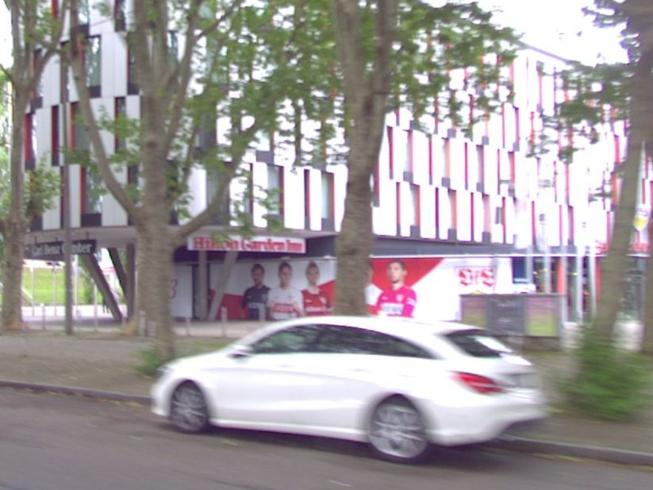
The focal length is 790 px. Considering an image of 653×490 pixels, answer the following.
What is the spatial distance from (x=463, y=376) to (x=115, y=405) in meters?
6.67

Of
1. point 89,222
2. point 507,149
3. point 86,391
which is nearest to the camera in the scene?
point 86,391

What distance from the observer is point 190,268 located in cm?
4693

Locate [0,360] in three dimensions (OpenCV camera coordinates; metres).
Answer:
(-8.08, 2.78, 18.61)

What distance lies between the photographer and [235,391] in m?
8.77

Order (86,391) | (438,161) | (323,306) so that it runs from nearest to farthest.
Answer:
(86,391), (323,306), (438,161)

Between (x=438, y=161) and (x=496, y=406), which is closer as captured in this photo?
(x=496, y=406)

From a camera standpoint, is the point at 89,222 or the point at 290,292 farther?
the point at 290,292

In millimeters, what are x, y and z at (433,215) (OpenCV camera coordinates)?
(6098, -1652, 48664)

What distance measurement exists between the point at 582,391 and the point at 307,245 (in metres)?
33.4

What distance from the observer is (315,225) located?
41038 millimetres

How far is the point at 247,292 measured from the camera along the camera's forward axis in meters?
44.8

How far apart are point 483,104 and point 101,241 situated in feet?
72.5

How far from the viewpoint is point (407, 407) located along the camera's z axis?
7717 millimetres

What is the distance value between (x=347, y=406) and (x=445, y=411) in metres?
1.01

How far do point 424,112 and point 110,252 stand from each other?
28.7 metres

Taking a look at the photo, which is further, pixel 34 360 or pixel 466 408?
pixel 34 360

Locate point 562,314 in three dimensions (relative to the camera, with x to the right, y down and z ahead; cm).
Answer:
(513, 151, 1868)

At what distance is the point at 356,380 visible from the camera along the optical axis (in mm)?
8012

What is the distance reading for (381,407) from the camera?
771cm

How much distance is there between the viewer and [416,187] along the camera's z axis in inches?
1890

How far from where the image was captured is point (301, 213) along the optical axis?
132 feet

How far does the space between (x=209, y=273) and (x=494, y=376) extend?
39394 millimetres
